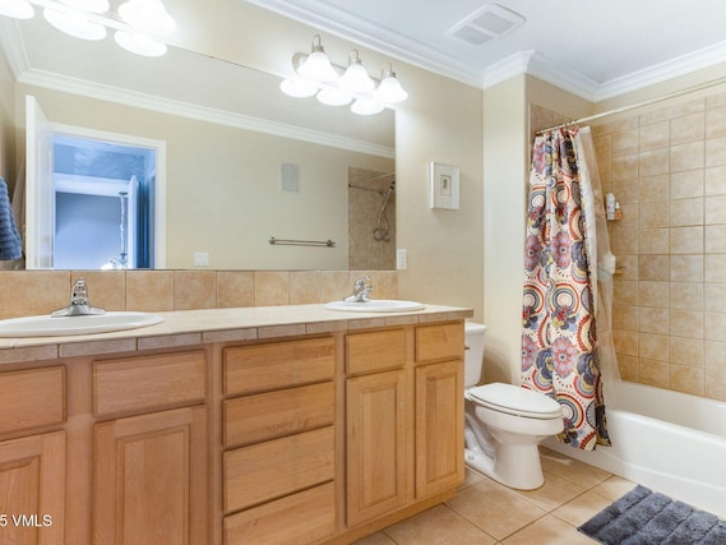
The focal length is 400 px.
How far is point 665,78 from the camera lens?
2488 mm

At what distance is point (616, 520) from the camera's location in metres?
1.69

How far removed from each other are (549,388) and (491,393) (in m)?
0.42

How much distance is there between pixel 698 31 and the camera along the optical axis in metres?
2.11

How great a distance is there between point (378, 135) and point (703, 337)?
2.24m

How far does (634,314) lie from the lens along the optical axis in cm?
264

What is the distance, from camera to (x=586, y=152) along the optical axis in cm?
224

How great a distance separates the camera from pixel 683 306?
2413 mm

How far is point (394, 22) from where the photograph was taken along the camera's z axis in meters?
2.06

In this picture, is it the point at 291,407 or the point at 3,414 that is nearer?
the point at 3,414

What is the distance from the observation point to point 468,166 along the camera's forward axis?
2.55 metres

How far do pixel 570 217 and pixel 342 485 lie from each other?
1.77 meters

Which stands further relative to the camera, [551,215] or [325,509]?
[551,215]

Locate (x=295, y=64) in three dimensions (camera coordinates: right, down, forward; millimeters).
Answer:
(-326, -1005, 1937)

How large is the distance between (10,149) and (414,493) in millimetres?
1967

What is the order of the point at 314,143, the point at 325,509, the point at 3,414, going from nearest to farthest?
the point at 3,414 → the point at 325,509 → the point at 314,143

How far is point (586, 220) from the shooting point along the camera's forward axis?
7.11 ft

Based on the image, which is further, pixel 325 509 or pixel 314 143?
pixel 314 143

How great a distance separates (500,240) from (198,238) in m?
1.80

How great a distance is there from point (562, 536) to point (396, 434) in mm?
781

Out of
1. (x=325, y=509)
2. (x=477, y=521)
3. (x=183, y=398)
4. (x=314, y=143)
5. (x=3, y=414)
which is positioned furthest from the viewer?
(x=314, y=143)

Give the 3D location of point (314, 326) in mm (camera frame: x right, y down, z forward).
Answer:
(-166, 184, 1376)

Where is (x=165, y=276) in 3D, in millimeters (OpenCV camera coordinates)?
(-802, 15, 1635)
